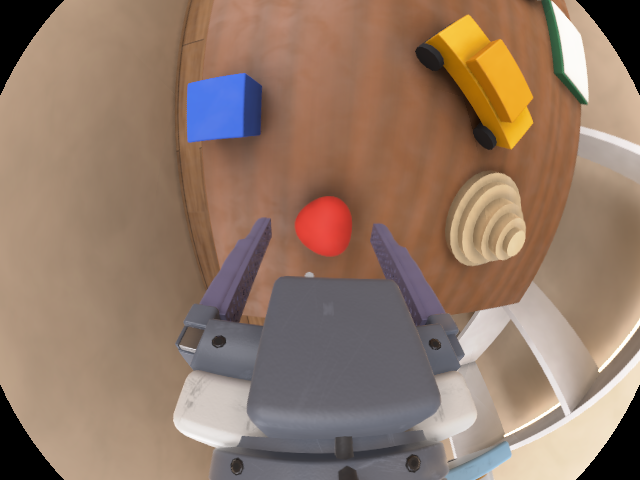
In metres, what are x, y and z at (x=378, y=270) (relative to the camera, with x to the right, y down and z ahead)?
(0.080, 0.042, 0.279)

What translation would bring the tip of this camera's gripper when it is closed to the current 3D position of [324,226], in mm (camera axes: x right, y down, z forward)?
(2, -4, 19)

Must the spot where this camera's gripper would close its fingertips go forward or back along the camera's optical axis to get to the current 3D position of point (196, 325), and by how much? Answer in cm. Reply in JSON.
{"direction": "back", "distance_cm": 10.3}

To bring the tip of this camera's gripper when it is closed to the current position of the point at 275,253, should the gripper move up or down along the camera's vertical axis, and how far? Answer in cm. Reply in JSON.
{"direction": "down", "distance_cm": 2.5}

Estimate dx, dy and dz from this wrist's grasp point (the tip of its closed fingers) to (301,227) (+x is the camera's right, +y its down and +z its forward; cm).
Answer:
(-1.9, -0.4, 3.0)

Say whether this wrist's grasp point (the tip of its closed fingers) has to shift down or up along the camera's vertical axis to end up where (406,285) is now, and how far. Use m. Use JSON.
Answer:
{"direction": "down", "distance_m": 0.031}

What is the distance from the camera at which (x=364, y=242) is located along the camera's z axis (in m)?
0.257

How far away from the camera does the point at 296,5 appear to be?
12.0 centimetres

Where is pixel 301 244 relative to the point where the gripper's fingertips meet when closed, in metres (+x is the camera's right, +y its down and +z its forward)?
(-0.024, 0.014, 0.090)

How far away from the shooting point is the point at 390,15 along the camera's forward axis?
124 millimetres

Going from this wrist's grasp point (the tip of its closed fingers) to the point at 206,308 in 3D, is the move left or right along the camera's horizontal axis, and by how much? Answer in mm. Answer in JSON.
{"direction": "left", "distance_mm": 47}

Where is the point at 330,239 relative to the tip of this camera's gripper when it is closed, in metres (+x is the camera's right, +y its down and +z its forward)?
(0.008, 0.008, 0.021)

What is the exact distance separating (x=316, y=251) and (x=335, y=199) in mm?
53

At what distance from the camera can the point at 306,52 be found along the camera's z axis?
15.2 centimetres

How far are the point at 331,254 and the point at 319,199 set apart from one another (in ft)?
0.178

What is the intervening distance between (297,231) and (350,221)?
0.053 meters

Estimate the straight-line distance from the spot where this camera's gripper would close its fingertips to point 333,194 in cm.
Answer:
7.4

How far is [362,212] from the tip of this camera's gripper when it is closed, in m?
0.087

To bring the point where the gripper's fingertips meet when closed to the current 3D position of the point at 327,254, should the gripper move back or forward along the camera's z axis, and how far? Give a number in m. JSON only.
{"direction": "forward", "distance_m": 0.035}

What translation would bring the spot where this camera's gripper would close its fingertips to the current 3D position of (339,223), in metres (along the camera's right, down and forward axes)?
(0.016, -0.007, 0.022)
